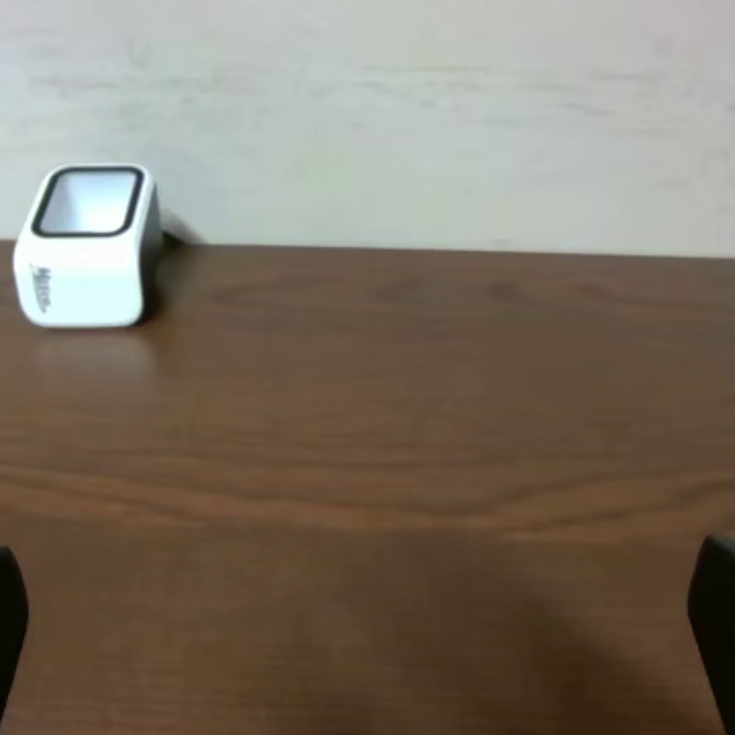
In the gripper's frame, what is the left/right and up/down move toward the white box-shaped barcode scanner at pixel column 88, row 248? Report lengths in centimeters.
The in-plane displacement from the gripper axis to the white box-shaped barcode scanner at pixel column 88, row 248 amounts to 17.8 centimeters to the left and 4.3 centimeters down.
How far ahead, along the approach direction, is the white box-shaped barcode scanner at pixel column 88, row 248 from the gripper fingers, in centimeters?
The white box-shaped barcode scanner at pixel column 88, row 248 is 36.8 centimeters ahead.
